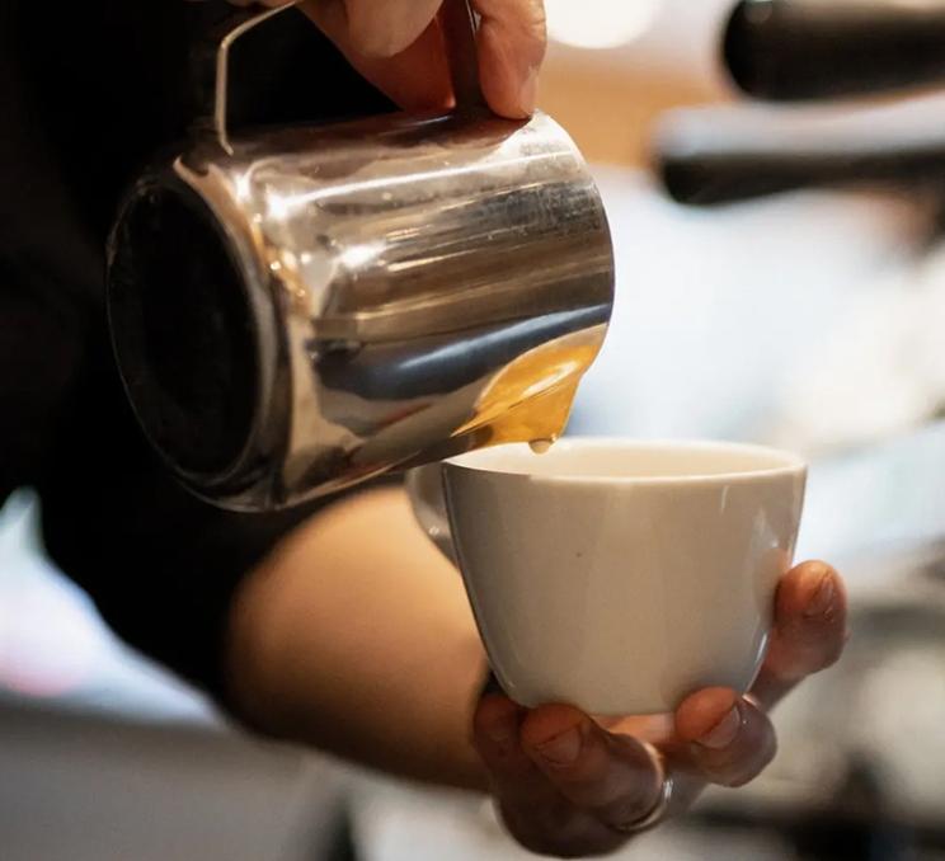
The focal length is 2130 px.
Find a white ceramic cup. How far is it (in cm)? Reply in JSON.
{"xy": [617, 564], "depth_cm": 51.9}
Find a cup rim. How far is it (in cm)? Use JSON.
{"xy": [642, 445], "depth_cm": 59.8}
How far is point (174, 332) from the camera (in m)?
0.472
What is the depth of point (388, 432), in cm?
47.2
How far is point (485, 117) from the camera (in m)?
0.514
